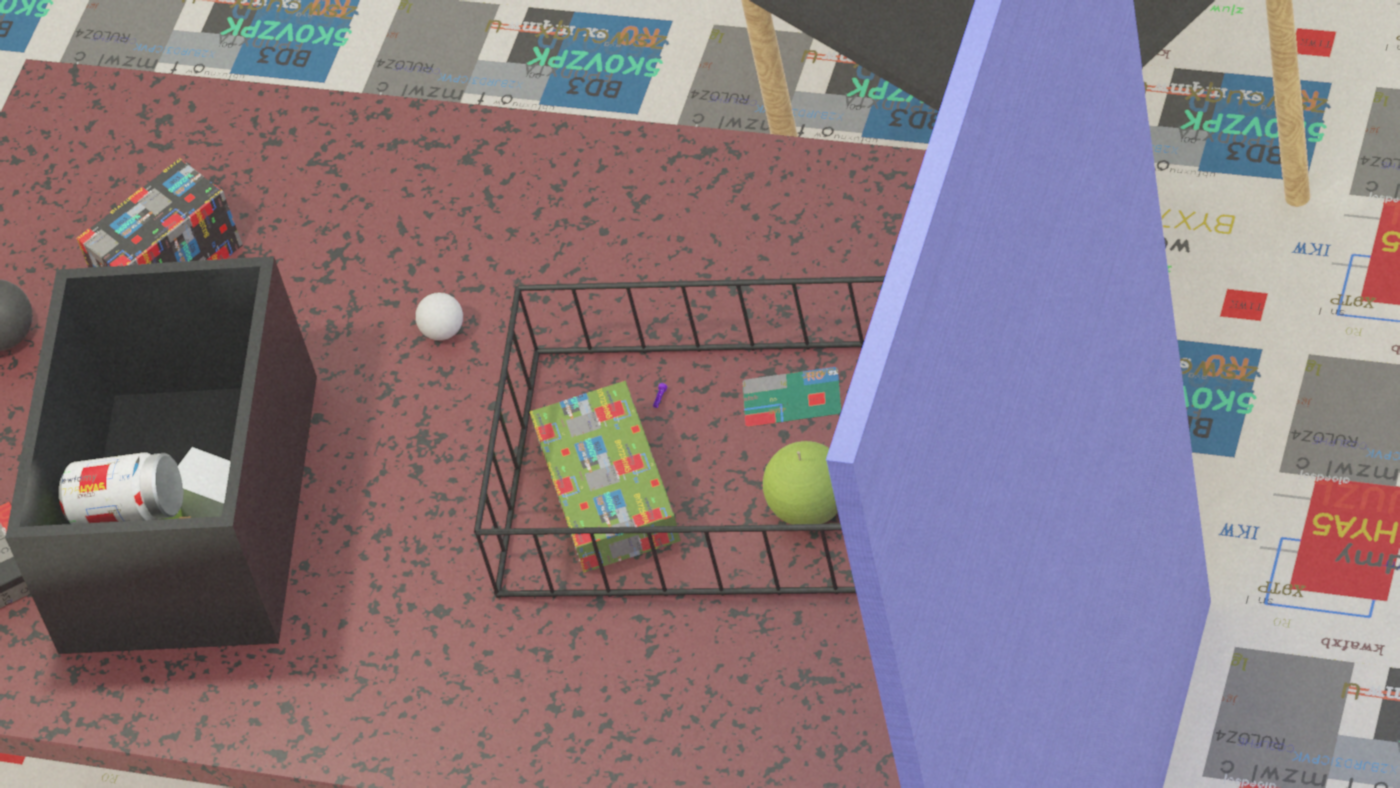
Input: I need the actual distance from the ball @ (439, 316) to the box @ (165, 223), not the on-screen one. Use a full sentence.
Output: Between the ball @ (439, 316) and the box @ (165, 223), the distance is 0.28 m.
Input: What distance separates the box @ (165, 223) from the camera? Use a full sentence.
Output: The depth of the box @ (165, 223) is 4.28 m.
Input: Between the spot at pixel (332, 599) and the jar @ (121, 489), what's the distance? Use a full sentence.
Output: The straight-line distance between the spot at pixel (332, 599) and the jar @ (121, 489) is 0.21 m.
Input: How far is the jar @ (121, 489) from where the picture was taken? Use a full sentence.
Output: The z-distance from the camera to the jar @ (121, 489) is 4.01 m.
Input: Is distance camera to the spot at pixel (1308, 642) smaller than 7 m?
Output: Yes.
